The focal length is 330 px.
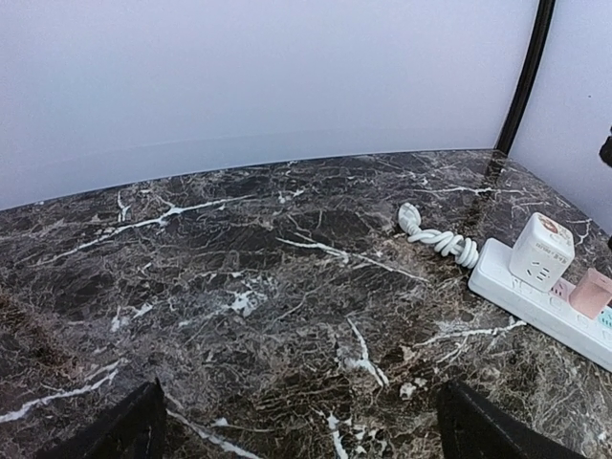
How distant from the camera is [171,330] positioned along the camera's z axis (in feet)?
0.84

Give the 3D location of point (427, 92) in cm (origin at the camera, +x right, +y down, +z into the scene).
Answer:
(25.1, -26.6, 56.2)

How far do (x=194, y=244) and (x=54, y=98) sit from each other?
285mm

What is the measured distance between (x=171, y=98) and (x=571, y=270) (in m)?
0.62

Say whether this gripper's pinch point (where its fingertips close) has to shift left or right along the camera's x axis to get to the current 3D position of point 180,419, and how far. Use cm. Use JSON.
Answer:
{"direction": "left", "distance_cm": 8.6}

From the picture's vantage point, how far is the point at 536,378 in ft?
0.77

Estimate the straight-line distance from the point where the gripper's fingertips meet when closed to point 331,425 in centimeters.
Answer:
14.4

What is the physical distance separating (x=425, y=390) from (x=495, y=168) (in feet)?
1.80

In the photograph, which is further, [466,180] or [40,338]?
[466,180]

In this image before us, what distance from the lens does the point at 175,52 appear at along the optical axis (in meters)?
0.37

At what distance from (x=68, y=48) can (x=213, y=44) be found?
196mm

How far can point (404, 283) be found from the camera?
32.4cm

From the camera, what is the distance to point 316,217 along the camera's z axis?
1.307 feet

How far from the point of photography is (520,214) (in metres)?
0.47

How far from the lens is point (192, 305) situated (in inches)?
10.94

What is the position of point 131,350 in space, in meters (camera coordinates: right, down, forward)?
(-0.136, 0.098, 0.232)

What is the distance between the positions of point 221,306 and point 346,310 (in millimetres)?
113

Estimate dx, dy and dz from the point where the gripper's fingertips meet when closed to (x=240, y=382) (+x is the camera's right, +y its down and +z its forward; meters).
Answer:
(-0.046, 0.061, 0.134)

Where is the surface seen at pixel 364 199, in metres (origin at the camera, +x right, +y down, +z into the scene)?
(0.091, -0.042, 0.441)

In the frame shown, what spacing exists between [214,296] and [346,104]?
38.8cm

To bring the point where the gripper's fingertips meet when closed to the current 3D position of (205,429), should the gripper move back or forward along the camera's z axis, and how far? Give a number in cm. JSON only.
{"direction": "forward", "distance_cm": 10.1}

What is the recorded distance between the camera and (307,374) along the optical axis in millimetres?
238

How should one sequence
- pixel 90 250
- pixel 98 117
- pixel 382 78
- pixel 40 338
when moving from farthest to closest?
pixel 382 78 → pixel 98 117 → pixel 90 250 → pixel 40 338

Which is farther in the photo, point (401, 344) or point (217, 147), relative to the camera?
point (217, 147)

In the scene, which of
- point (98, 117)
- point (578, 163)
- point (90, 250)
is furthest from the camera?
point (578, 163)

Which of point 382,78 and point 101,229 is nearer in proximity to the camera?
point 101,229

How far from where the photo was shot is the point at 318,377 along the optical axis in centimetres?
23.7
